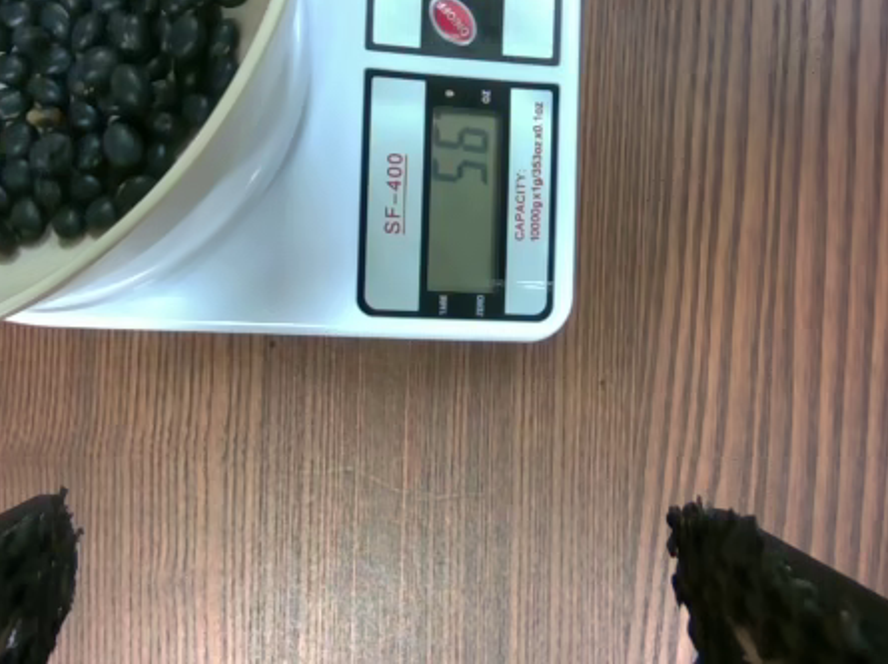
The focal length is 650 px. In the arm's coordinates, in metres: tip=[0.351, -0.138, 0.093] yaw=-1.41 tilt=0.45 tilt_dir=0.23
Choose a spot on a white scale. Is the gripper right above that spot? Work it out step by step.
White scale: pixel (396, 236)
Spot straight below the gripper: (400, 415)
Offset right in the image ~ -0.001 m
Offset up in the image ~ 0.053 m
Image right, in the arm's axes = (cos(yaw), sin(yaw)) = (cos(-1.41), sin(-1.41)) = (0.160, -0.987)
Image up, in the arm's axes = (-sin(yaw), cos(yaw)) = (0.987, 0.160)
Move = offset right * image right + offset up * image up = -0.001 * (0.160, -0.987) + 0.053 * (0.987, 0.160) = (0.052, 0.009) m
New position = tip + move = (0.351, -0.138) + (0.052, 0.009) = (0.403, -0.129) m
Length of the move = sqrt(0.052**2 + 0.009**2) = 0.053 m
Lined up (within 0.02 m)? 0.053 >= 0.02, so no
